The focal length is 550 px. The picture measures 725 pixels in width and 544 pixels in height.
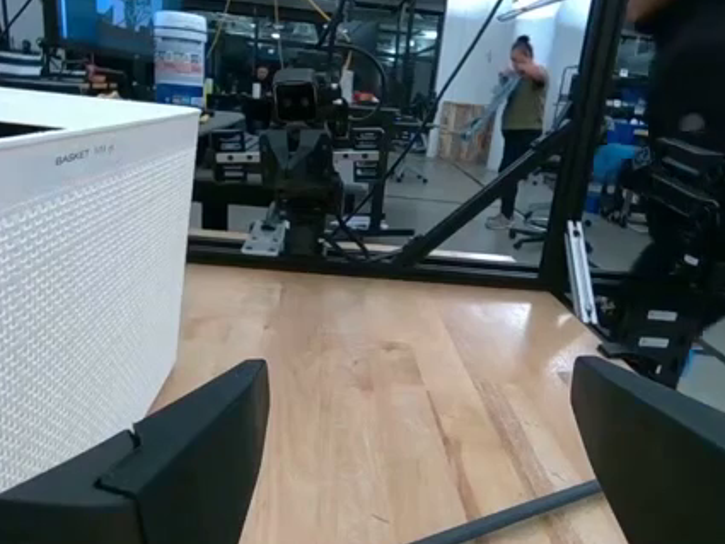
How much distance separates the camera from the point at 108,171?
26.5 cm

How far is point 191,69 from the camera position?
47.85 inches

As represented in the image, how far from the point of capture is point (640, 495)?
83mm

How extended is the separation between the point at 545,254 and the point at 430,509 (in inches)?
21.17

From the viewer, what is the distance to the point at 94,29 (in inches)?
42.36

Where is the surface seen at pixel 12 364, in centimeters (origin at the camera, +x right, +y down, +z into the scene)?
(-12.9, 3.4, 20.3)

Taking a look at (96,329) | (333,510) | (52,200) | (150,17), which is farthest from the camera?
(150,17)

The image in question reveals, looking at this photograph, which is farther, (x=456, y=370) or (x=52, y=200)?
(x=456, y=370)

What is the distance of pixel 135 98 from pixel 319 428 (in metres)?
1.060

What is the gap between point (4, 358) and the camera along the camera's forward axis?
0.195m

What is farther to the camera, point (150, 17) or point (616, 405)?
point (150, 17)

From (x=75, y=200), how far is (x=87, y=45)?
100.2 cm

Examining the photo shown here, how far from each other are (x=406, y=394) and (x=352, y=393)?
4.9 cm

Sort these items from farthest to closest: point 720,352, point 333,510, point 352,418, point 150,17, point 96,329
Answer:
point 720,352, point 150,17, point 352,418, point 333,510, point 96,329

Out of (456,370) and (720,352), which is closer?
(456,370)

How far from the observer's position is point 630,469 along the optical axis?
0.280 feet

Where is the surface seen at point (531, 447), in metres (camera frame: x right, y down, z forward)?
(0.132, 0.138, 0.428)

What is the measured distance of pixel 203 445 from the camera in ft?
0.248

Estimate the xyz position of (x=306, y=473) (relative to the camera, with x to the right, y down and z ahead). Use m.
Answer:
(-0.038, 0.137, 0.373)

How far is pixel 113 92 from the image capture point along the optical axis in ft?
3.783

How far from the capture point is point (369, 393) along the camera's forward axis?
19.02 inches

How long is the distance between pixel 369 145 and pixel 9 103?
0.337m

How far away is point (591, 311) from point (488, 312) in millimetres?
141
